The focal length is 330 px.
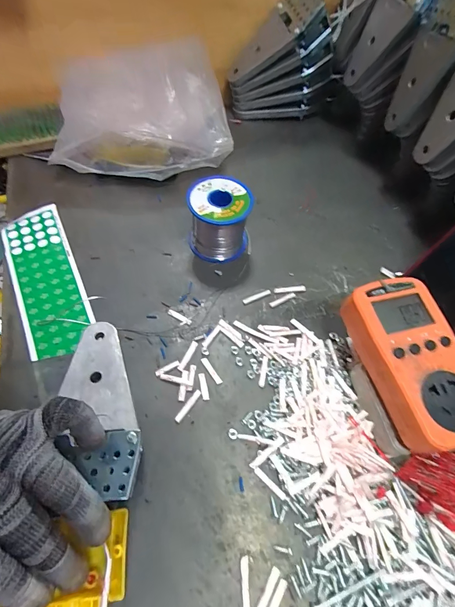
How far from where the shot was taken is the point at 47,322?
12.40 inches

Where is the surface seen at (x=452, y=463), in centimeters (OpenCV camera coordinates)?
(18.5, 13.1, 27.2)

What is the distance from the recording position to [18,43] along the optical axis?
35.3 cm

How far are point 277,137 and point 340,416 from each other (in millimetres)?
416

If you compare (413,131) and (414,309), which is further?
(413,131)

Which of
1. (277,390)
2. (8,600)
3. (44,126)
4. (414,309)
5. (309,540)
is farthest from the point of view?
(44,126)

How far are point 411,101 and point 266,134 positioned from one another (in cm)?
20.2

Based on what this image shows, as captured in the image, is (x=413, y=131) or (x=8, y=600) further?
(x=413, y=131)

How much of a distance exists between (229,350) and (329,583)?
0.185 m

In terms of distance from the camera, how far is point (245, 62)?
450 mm

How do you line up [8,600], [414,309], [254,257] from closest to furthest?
[8,600] < [414,309] < [254,257]

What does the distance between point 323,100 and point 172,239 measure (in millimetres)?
336

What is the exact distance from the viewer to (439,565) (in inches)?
9.09

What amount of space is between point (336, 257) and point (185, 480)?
0.279 meters

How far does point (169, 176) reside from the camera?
41.1 cm

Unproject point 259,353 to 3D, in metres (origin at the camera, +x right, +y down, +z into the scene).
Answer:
(0.030, 0.047, 0.313)

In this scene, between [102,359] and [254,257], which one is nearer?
[102,359]

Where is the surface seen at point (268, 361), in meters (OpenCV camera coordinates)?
(0.039, 0.055, 0.310)

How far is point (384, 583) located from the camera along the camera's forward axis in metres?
0.230

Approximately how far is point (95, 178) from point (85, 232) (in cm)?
7.5

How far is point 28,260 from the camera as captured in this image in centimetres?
34.5

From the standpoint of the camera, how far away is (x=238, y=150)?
497 millimetres

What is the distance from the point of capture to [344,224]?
411 millimetres
